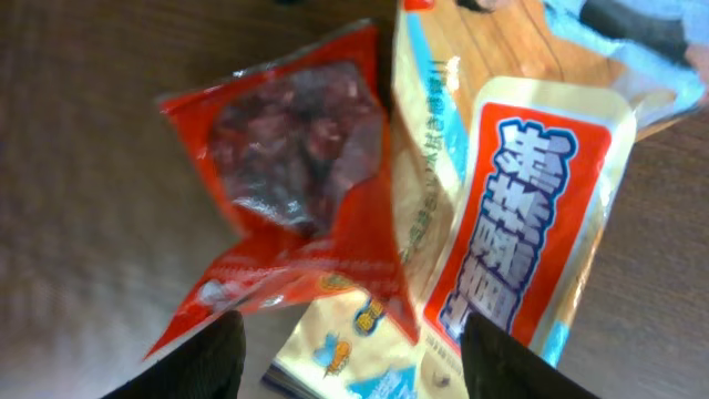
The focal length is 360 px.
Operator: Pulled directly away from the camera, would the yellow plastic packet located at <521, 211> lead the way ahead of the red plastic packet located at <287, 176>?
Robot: No.
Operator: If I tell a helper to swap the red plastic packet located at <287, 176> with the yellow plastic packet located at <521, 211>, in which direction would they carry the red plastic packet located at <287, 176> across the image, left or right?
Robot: Right.
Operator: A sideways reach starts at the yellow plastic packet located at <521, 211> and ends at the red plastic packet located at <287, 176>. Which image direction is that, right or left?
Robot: Left.
